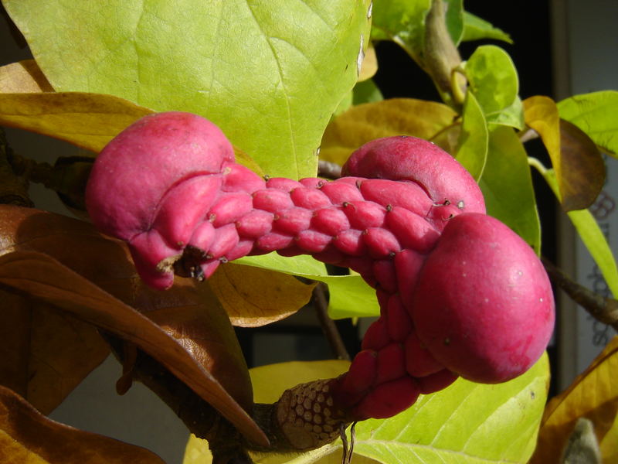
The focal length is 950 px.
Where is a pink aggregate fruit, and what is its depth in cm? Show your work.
Position in the image: (341, 224)
Endpoints: (97, 158), (549, 329)
Apparent size = √((549 − 97)² + (329 − 158)²) = 483 px
Real size ≈ 6.3 cm
Distance from the camera = focal length × real size ÷ apparent size = 950 × 6.3 ÷ 483 = 12.4 cm
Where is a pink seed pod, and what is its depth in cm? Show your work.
Position in the image: (483, 301)
Endpoints: (467, 213), (497, 381)
Apparent size = √((497 − 467)² + (381 − 213)²) = 171 px
Real size ≈ 2.2 cm
Distance from the camera = focal length × real size ÷ apparent size = 950 × 2.2 ÷ 171 = 12.2 cm
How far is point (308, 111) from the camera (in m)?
0.162
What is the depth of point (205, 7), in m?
0.152
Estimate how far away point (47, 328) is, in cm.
16.6
